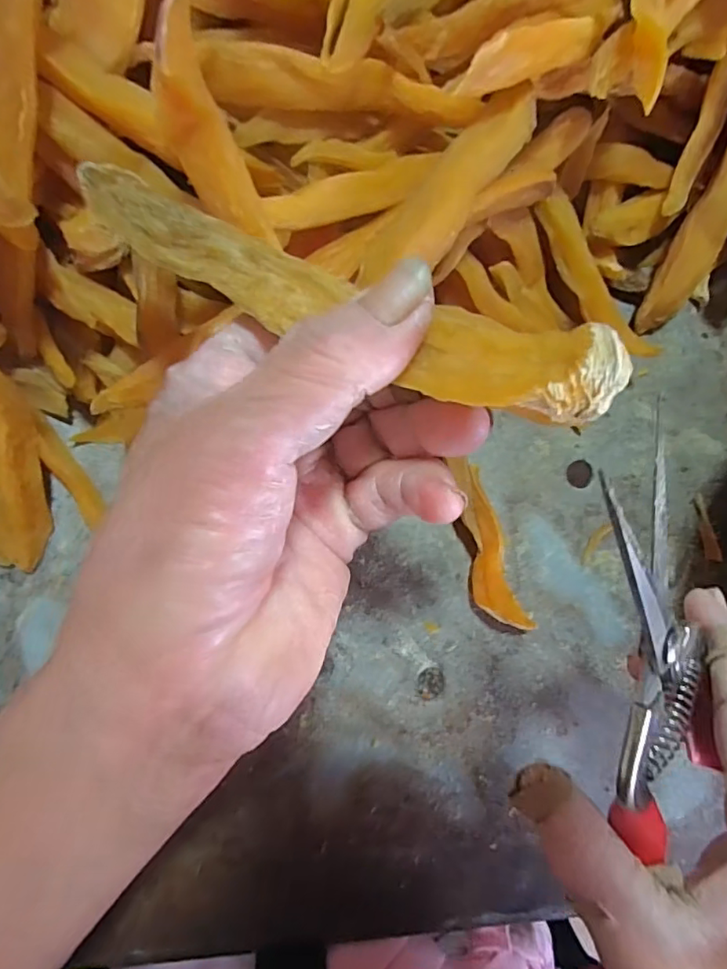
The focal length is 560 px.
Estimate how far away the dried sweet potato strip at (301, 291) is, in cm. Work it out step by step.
Edge pixels: (87, 205), (628, 381)
Actual size: about 13.3 cm
Size in pixels = sqrt((628 - 87)^2 + (381 - 205)^2) = 569 px
Depth = focal length * actual size / size in pixels = 560 * 13.3 / 569 = 13.1 cm
